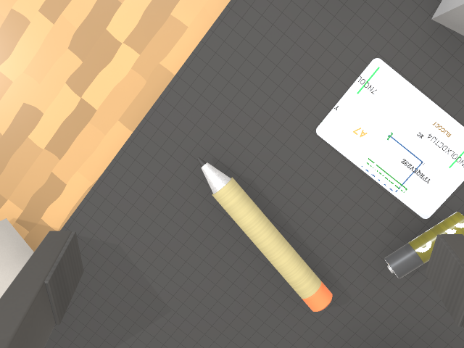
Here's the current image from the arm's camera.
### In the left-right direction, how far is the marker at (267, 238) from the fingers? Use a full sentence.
The left-right offset of the marker at (267, 238) with respect to the end effector is 14 millimeters to the right.

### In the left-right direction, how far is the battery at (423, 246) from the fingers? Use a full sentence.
The left-right offset of the battery at (423, 246) with respect to the end effector is 102 millimeters to the right.

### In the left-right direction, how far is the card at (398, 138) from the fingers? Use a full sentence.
The left-right offset of the card at (398, 138) with respect to the end effector is 89 millimeters to the right.

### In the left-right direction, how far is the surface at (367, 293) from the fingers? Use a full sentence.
The left-right offset of the surface at (367, 293) with respect to the end effector is 78 millimeters to the right.

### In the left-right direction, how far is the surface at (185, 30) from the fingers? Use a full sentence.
The left-right offset of the surface at (185, 30) with respect to the end effector is 33 millimeters to the left.

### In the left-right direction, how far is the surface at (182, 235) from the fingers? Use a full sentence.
The left-right offset of the surface at (182, 235) with respect to the end effector is 38 millimeters to the left.

